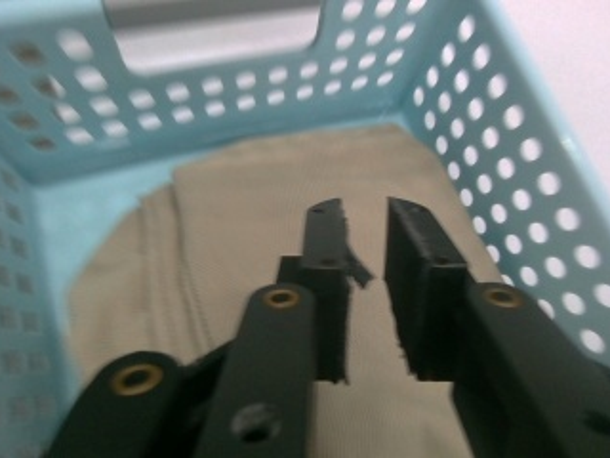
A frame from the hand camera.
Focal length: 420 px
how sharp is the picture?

fairly blurry and low-res

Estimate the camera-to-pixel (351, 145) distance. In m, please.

0.219

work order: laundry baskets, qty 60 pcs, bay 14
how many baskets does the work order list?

the work order lists 60 pcs.

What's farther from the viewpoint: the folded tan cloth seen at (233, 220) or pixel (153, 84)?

folded tan cloth seen at (233, 220)

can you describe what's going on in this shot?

a dark two-fingered gripper is pointing down into a light blue plastic basket with holes in its sides. a folded tan cloth lies at the bottom of the basket. the surface outside the basket looks pale.

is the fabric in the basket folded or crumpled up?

it looks folded, with layered edges showing on the left side.

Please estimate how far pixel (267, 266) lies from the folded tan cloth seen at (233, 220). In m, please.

0.028

